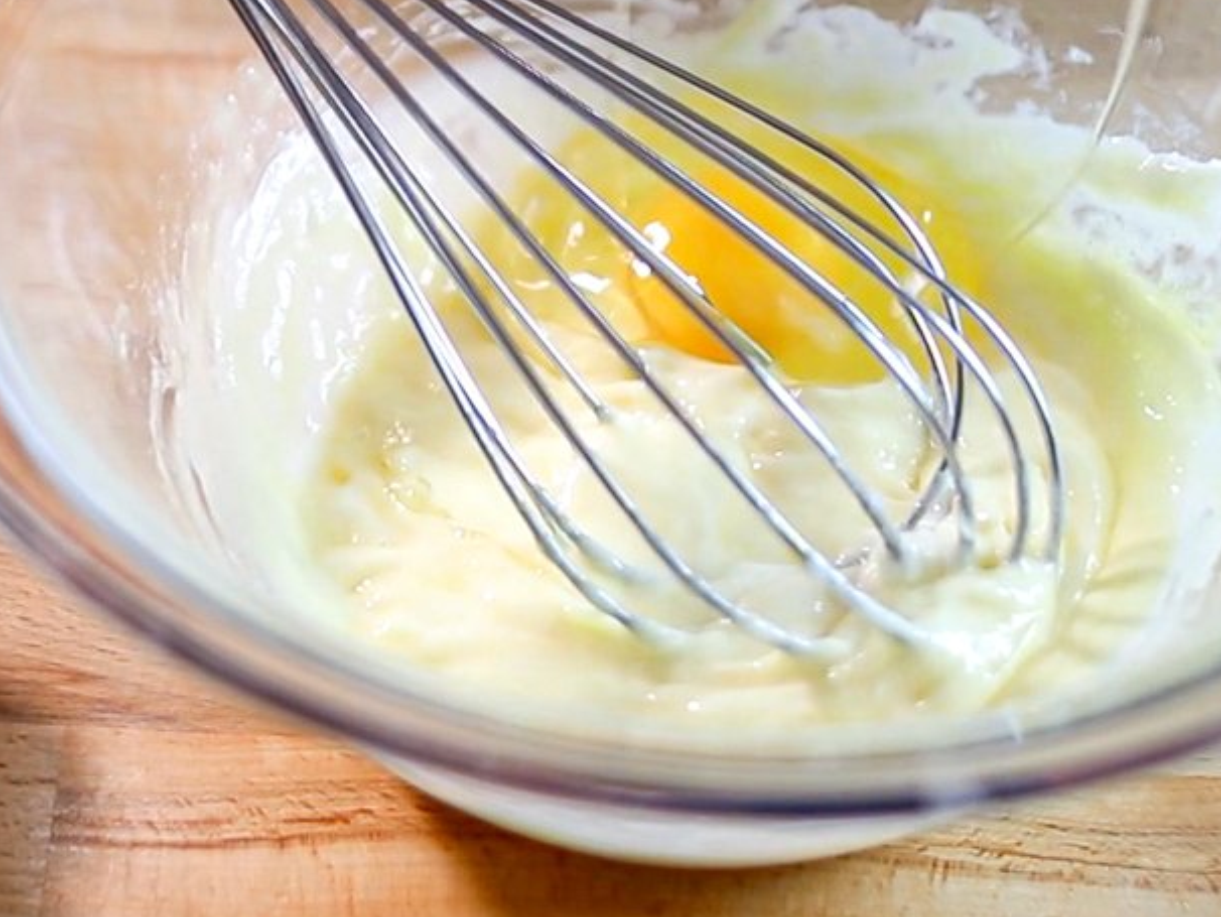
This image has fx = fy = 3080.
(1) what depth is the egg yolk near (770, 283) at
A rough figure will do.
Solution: From the viewpoint of this photo, the egg yolk near (770, 283) is 45 centimetres away.
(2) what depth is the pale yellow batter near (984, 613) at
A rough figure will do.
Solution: From the viewpoint of this photo, the pale yellow batter near (984, 613) is 40 centimetres away.
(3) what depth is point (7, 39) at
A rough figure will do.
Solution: From the viewpoint of this photo, point (7, 39) is 41 centimetres away.
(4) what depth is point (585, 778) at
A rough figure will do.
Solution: From the viewpoint of this photo, point (585, 778) is 33 centimetres away.
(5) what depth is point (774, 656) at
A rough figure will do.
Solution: From the viewpoint of this photo, point (774, 656) is 40 centimetres away.
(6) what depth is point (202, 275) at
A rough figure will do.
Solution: From the viewpoint of this photo, point (202, 275) is 44 centimetres away.
